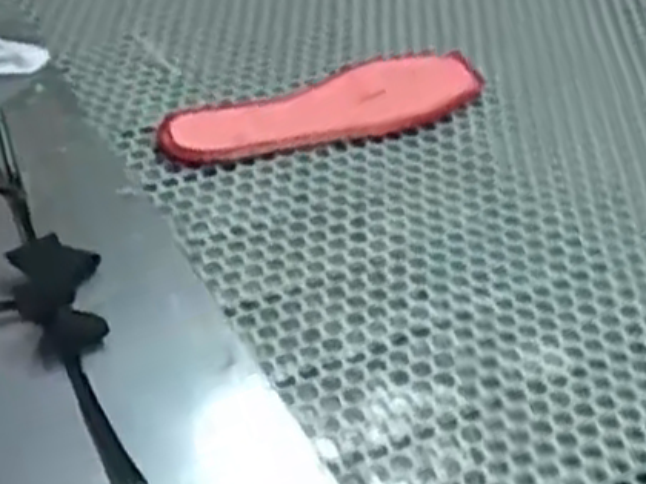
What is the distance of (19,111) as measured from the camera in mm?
753

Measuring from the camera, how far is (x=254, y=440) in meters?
0.534

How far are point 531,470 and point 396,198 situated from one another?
23.6cm

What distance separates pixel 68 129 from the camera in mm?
762

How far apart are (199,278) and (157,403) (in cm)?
12.5

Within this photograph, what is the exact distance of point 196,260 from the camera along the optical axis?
0.679 meters

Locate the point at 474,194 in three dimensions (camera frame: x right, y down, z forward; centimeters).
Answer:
(10.6, -3.3, 75.5)

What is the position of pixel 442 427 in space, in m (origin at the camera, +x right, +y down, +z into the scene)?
(0.066, 0.103, 0.594)

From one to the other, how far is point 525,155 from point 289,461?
0.345 meters

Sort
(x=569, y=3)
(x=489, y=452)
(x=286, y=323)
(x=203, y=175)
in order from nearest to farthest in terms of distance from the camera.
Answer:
(x=489, y=452) < (x=286, y=323) < (x=203, y=175) < (x=569, y=3)

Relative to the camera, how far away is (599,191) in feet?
2.494

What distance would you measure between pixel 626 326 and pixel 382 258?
0.515 ft

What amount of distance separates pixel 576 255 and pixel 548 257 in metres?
0.018

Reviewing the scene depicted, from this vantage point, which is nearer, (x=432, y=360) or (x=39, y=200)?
(x=432, y=360)

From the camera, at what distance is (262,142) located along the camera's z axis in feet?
2.545

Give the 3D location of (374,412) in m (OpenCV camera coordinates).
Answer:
(0.029, 0.095, 0.601)

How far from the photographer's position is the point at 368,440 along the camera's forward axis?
1.926 feet

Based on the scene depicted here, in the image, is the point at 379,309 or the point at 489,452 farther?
the point at 379,309

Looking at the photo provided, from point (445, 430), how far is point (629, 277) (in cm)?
18.0

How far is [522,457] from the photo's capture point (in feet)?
1.904

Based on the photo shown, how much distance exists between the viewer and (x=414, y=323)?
25.56 inches

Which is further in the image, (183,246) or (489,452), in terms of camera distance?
(183,246)

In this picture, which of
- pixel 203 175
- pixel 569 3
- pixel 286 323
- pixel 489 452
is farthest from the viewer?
pixel 569 3
